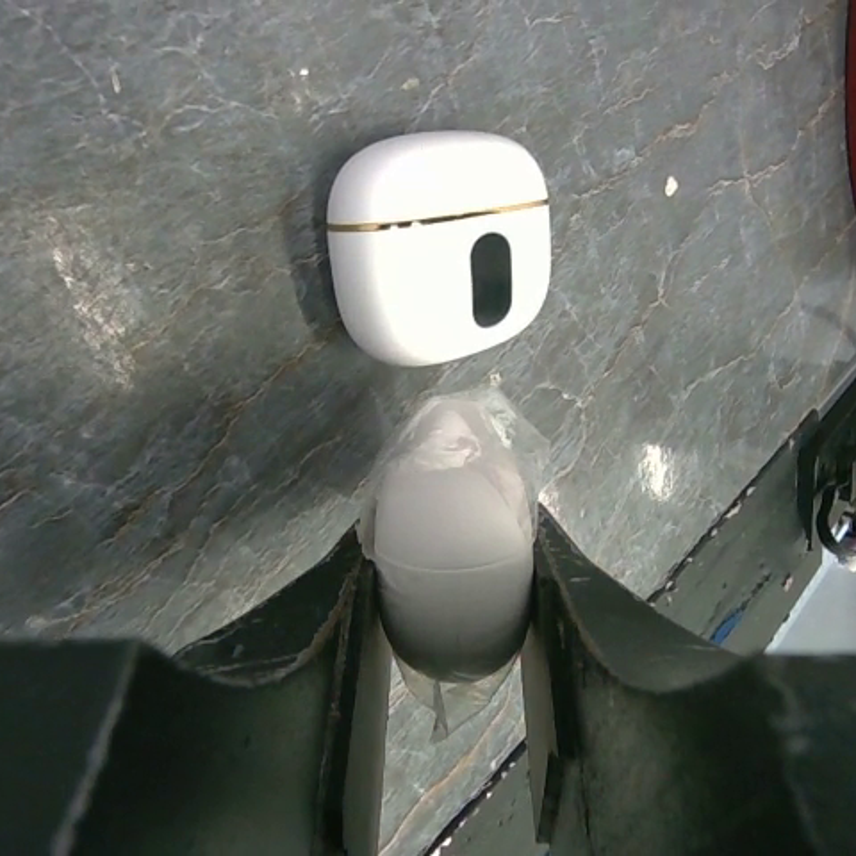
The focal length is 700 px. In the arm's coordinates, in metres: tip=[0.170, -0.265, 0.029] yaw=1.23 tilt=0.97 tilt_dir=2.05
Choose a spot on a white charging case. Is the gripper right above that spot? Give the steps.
White charging case: pixel (439, 223)
Going straight down, the gripper lands at: (390, 494)
Gap right in the image: about -0.007 m (measured in the arm's xy plane; from this camera angle, the point appears right of the landing spot)
Gap up in the image: about 0.060 m
Image right, in the arm's axes = (cos(yaw), sin(yaw)) = (cos(1.23), sin(1.23)) = (0.334, 0.942)
Image up, in the arm's axes = (-sin(yaw), cos(yaw)) = (-0.942, 0.334)
Move = gap right * image right + gap up * image up = -0.007 * (0.334, 0.942) + 0.060 * (-0.942, 0.334) = (-0.059, 0.013) m
Goal = tip + move = (0.170, -0.265) + (-0.059, 0.013) = (0.111, -0.252) m
Length of the move = sqrt((-0.059)^2 + 0.013^2) = 0.060 m
Lined up (within 0.02 m)? 0.060 >= 0.02, so no
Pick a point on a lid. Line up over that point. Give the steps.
Lid: pixel (407, 179)
Going straight down, the gripper lands at: (390, 494)
Gap right in the image: about -0.012 m (measured in the arm's xy plane; from this camera angle, the point appears right of the landing spot)
Gap up in the image: about 0.068 m
Image right, in the arm's axes = (cos(yaw), sin(yaw)) = (cos(1.23), sin(1.23)) = (0.334, 0.942)
Image up, in the arm's axes = (-sin(yaw), cos(yaw)) = (-0.942, 0.334)
Move = gap right * image right + gap up * image up = -0.012 * (0.334, 0.942) + 0.068 * (-0.942, 0.334) = (-0.068, 0.011) m
Goal = tip + move = (0.170, -0.265) + (-0.068, 0.011) = (0.102, -0.254) m
Length of the move = sqrt((-0.068)^2 + 0.011^2) = 0.069 m
Already lined up (within 0.02 m)? 0.069 >= 0.02, so no
